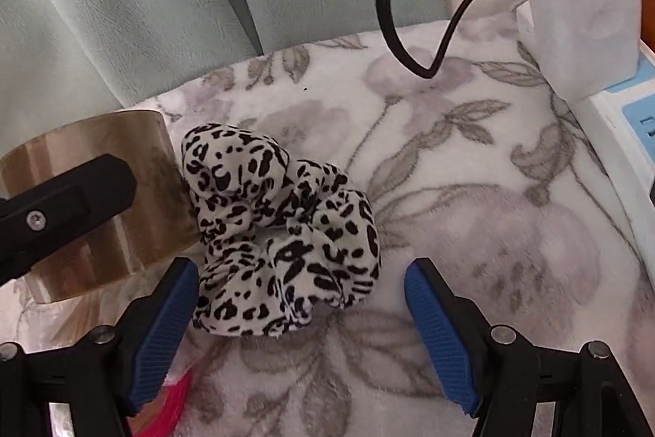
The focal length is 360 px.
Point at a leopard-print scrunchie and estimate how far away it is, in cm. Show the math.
Location: (286, 222)
Endpoints: (199, 233), (374, 218)
Size in the image = √((374 − 199)² + (233 − 218)²) = 176 px
Real size ≈ 6.2 cm
Depth = focal length × real size / size in the image = 360 × 6.2 / 176 = 12.7 cm
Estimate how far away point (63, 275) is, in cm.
9.4
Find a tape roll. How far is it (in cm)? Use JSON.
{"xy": [151, 193], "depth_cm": 11.4}
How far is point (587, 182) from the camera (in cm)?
10.8
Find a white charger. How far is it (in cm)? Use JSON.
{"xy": [584, 11], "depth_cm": 8.1}
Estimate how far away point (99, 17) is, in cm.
17.5
